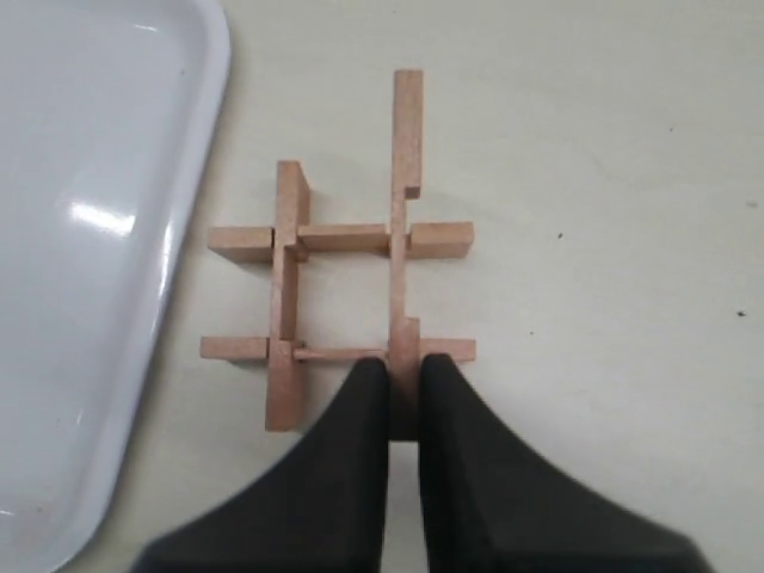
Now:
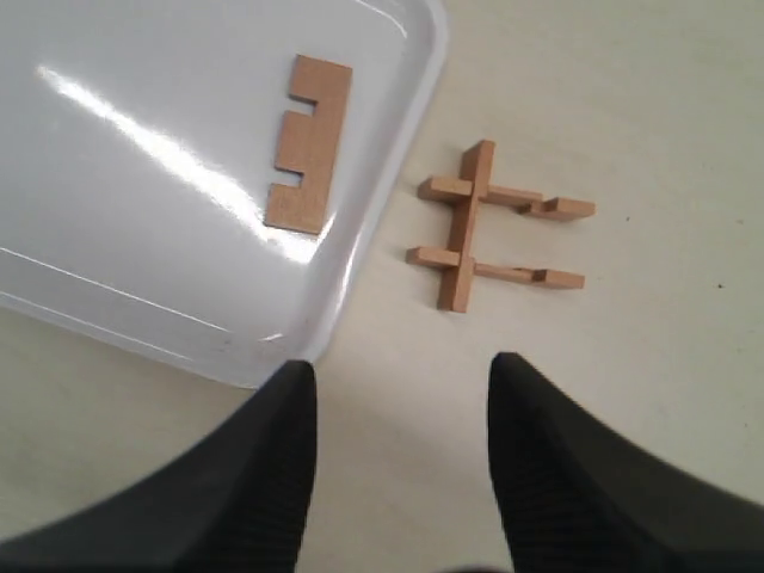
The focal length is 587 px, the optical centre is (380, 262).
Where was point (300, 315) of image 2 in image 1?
[68, 466]
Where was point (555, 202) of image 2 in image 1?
[411, 232]
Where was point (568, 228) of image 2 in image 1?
[464, 266]
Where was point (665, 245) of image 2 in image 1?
[630, 263]
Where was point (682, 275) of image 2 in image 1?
[669, 305]
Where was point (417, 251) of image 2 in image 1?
[202, 347]
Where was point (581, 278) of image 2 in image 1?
[471, 344]
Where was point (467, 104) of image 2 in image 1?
[287, 120]
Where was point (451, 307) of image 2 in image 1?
[265, 424]
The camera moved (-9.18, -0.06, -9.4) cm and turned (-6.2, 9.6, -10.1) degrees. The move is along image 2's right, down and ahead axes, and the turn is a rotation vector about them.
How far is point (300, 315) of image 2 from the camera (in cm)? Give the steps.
Match in image 1: (68, 466)
Lens distortion: small
With the camera's turn undone = (68, 466) rotated by (6.2, -9.6, 10.1) degrees = (-90, 345)
Parallax in x = -90 - 300 = -390 px
Pixels from centre = -90 - 380 = -470 px
Depth = (focal length * move right - pixels from centre * move ahead) / parallax = (587 * (-9.18) - (-470) * (-9.4)) / (-390) = (-5388.66 - 4418) / (-390) = -9806.66 / (-390) = 25.1 cm
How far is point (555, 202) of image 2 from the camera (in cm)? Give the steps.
Match in image 1: (411, 232)
Lens distortion: small
With the camera's turn undone = (411, 232) rotated by (6.2, -9.6, 10.1) degrees = (323, 165)
Parallax in x = 323 - 555 = -232 px
Pixels from centre = 323 - 380 = -57 px
Depth = (focal length * move right - pixels from centre * move ahead) / parallax = (587 * (-9.18) - (-57) * (-9.4)) / (-232) = (-5388.66 - 535.8) / (-232) = -5924.46 / (-232) = 25.5 cm
